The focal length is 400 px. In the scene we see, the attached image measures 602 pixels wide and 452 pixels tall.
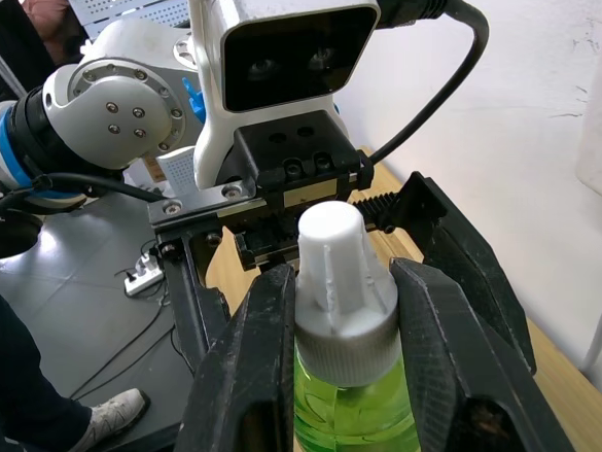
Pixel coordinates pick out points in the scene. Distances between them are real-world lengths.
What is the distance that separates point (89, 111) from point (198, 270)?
124mm

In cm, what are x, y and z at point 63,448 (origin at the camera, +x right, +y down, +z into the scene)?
(-57.0, 53.3, 95.0)

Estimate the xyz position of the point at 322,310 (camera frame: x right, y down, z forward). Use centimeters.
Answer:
(0.5, 1.9, 8.8)

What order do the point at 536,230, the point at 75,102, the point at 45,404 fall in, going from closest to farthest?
the point at 75,102
the point at 536,230
the point at 45,404

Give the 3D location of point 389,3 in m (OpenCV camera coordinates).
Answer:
(0.027, -0.068, 0.123)

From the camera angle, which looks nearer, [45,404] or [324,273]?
[324,273]

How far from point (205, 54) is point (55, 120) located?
0.123 meters

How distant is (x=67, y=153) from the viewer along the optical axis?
215mm

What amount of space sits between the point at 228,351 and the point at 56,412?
108.0 cm

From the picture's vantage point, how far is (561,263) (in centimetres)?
30.1

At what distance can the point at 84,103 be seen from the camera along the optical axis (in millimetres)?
196

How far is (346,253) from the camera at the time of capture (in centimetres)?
8.0

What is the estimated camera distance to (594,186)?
0.216 m

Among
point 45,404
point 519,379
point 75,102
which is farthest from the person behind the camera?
point 45,404

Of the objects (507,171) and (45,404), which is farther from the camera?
(45,404)

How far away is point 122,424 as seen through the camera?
1.033 metres

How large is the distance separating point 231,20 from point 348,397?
99mm

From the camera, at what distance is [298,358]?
0.329 feet

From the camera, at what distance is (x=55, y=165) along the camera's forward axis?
0.721 ft

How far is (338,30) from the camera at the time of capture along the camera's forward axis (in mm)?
112

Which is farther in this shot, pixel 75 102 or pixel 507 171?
pixel 507 171

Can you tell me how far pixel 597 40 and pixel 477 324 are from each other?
0.230 metres

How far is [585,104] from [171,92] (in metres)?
0.237
